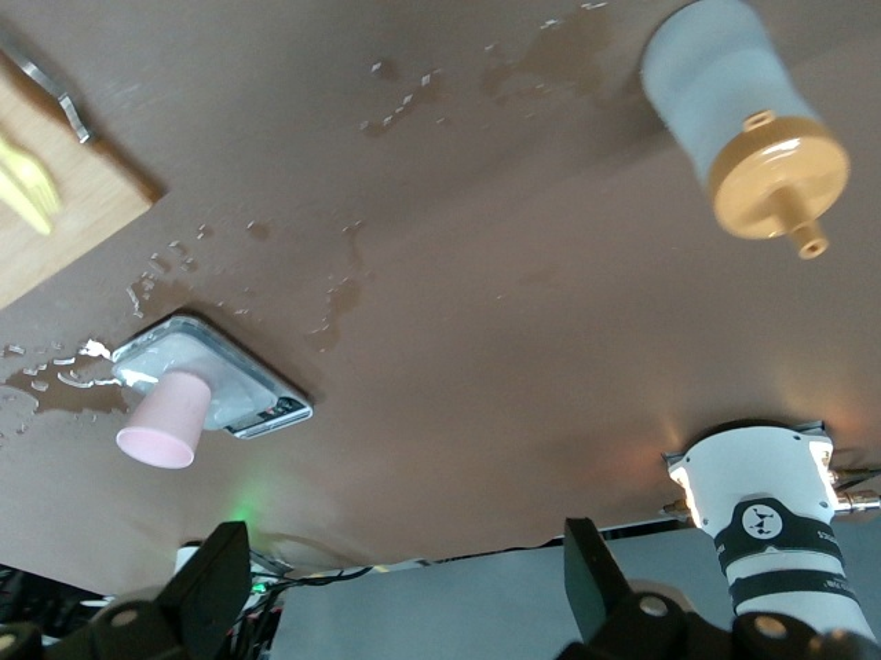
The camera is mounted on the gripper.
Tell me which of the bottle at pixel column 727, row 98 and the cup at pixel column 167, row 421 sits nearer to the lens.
bottle
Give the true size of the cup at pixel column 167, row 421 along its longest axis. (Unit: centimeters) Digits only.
10.4
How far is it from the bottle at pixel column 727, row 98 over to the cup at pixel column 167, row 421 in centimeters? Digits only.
54.0
